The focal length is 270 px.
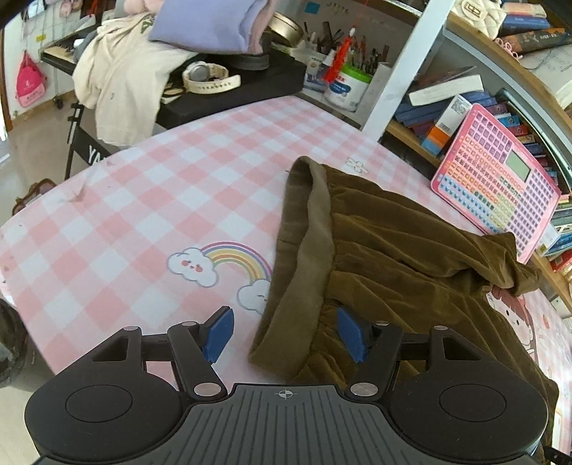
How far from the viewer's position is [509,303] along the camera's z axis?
327 mm

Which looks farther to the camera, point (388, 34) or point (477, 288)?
point (388, 34)

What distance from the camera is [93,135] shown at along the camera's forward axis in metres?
0.748

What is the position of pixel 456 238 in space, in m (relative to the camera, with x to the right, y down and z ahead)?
(0.200, -0.011, 0.270)

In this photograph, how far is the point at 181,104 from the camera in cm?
32.9

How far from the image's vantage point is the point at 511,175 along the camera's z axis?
38.3 centimetres

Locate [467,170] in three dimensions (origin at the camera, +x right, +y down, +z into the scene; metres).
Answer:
(0.345, -0.146, 0.410)

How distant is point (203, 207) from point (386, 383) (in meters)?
0.218

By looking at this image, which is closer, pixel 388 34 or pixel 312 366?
pixel 312 366

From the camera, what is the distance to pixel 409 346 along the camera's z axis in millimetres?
86

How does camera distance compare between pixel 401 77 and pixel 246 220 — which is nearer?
pixel 246 220

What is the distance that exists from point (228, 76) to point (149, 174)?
254 mm

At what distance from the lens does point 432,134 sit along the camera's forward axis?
44.3 centimetres

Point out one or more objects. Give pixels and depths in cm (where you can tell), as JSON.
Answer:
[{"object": "watch", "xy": [210, 76]}, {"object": "pink checked table mat", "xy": [143, 214], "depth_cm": 21.0}]

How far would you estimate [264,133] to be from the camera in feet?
1.179

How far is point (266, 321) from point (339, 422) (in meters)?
0.143

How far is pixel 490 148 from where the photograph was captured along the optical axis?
0.383 metres

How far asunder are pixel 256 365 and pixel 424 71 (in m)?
0.775
